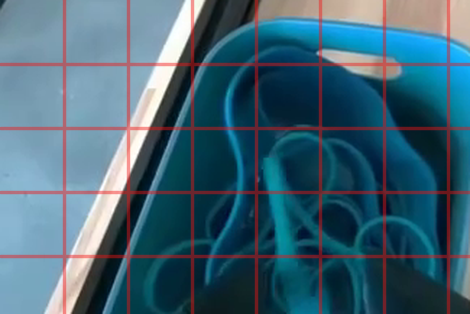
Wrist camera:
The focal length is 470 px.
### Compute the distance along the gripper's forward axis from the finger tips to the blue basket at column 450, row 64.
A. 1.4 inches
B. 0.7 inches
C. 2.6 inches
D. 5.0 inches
C. 2.6 inches

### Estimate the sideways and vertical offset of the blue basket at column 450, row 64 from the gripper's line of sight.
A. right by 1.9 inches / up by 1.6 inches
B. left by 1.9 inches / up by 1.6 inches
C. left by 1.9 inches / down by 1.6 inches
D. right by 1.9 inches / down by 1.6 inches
A. right by 1.9 inches / up by 1.6 inches

